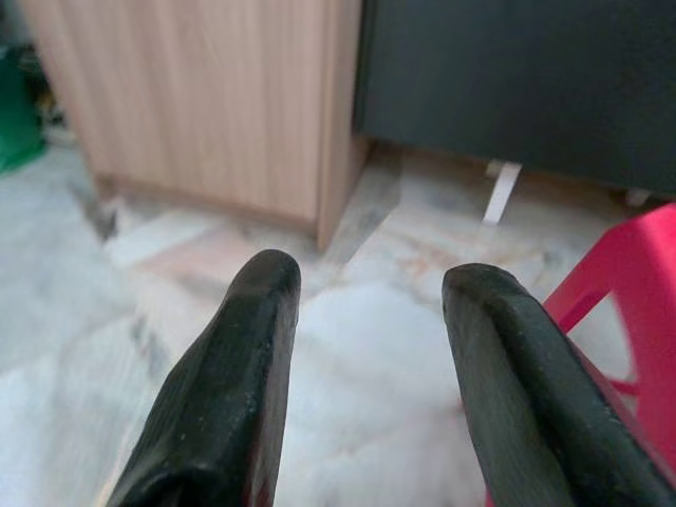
Which of the spot at (229,358) and the spot at (398,353) is at the greater distance from the camera? Reply in plain English. Answer: Probably the spot at (398,353).
Compare the depth of the spot at (378,49) and the spot at (327,20); which is closer to the camera? Reply in plain English. Answer: Should be the spot at (327,20).
If you measured straight from the spot at (336,240) to the spot at (327,20) with a ruler, what would you get? Roughly is fine. Reply in plain English. Answer: Just about 19 in.
Tell me if the spot at (74,263) is beyond 78 in from the camera. Write 1 for yes and 0 for no. Answer: 0
Are the camera and the spot at (390,54) separated by more than 10 in? Write 1 for yes and 0 for no. Answer: 1
the depth at the spot at (336,240)? Roughly is fine. Reply in plain English. Answer: Estimated at 39 in.
